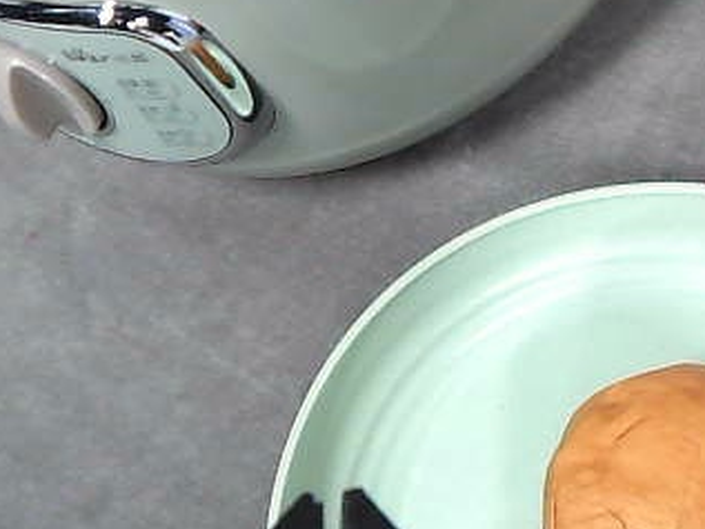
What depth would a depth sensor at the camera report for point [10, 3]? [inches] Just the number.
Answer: 10.1
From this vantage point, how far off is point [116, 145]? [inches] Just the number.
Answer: 11.9
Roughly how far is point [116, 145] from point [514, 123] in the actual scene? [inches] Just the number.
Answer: 5.0
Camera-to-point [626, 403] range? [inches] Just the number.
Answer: 9.1
